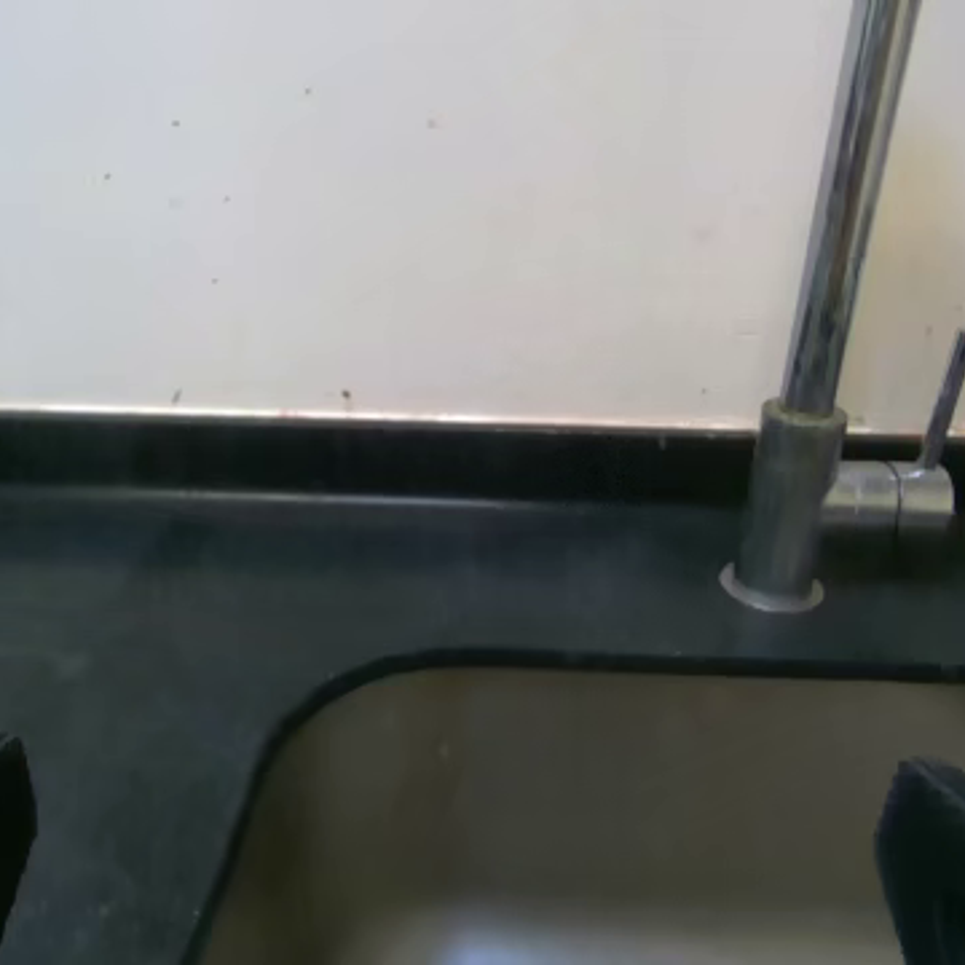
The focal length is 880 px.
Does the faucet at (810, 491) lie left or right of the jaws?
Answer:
right
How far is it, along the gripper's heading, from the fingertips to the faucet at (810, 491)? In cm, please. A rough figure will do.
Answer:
27 centimetres
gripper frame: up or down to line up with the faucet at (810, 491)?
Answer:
down
